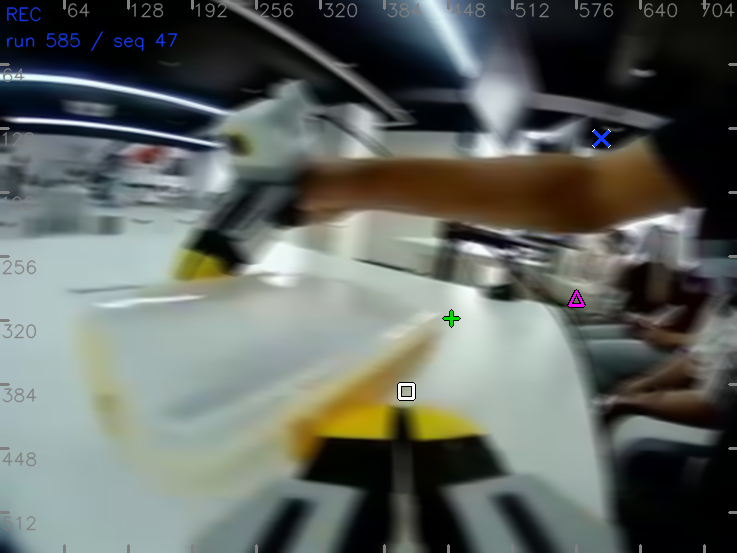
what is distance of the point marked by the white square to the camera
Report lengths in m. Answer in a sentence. The distance between the lens and the point marked by the white square is 0.25 m.
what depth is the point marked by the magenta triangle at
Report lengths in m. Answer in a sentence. The range from the camera to the point marked by the magenta triangle is 2.04 m.
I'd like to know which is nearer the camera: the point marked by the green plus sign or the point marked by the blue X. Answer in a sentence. Looking at the point marked by the green plus sign and the point marked by the blue X, what sits nearer the lens is the point marked by the green plus sign.
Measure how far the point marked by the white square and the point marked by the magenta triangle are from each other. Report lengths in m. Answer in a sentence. The actual distance between the point marked by the white square and the point marked by the magenta triangle is close to 2.42 m.
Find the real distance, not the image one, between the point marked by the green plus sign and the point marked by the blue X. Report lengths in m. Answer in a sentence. The actual distance between the point marked by the green plus sign and the point marked by the blue X is close to 4.90 m.
